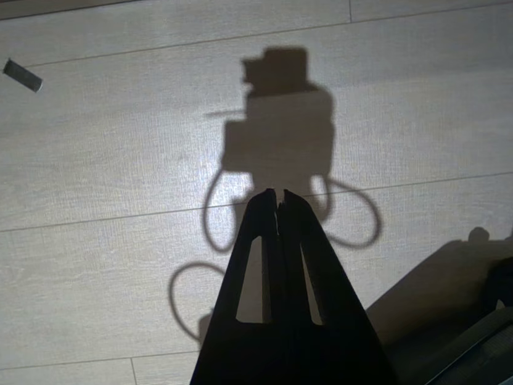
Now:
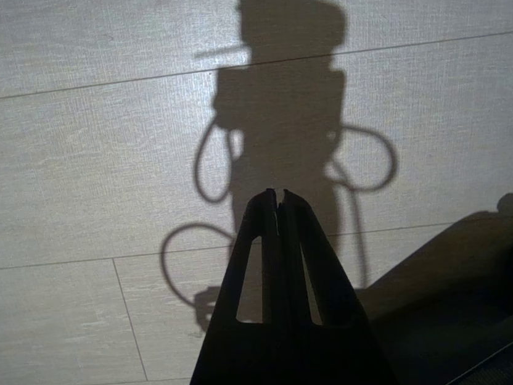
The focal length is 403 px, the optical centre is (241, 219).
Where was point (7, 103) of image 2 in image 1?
[55, 229]
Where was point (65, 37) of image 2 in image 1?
[107, 181]
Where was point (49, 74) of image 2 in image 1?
[91, 208]
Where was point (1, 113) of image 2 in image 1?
[49, 237]
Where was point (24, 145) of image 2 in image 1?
[65, 262]
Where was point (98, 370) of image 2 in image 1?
out of view
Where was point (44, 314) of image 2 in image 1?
out of view
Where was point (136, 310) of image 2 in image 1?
out of view
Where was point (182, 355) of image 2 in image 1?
out of view
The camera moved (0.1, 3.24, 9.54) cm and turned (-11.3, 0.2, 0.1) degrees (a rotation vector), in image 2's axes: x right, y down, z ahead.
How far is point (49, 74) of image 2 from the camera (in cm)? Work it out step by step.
Match in image 1: (91, 208)
Lens distortion: small
Corrected for the turn = (91, 208) rotated by (11.3, -0.2, -0.1) degrees = (85, 127)
Disparity in y = 127 − 74 = 53 px
Pixels from centre = 127 − 219 = -92 px
Depth = (focal length × move down − pixels from centre × move ahead) ÷ disparity = (403 × 3.24 − (-92) × 9.54) ÷ 53 = (1305.72 − (-877.68)) ÷ 53 = 2183.4 ÷ 53 = 41.2 cm
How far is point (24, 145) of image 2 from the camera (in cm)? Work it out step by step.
Match in image 1: (65, 262)
Lens distortion: small
Corrected for the turn = (65, 262) rotated by (11.3, -0.2, -0.1) degrees = (64, 183)
Disparity in x = 64 − 24 = 40 px
Pixels from centre = 64 − 241 = -177 px
Depth = (focal length × move right − pixels from centre × move ahead) ÷ disparity = (403 × 0.1 − (-177) × 9.54) ÷ 40 = (40.3 − (-1688.58)) ÷ 40 = 1728.88 ÷ 40 = 43.2 cm
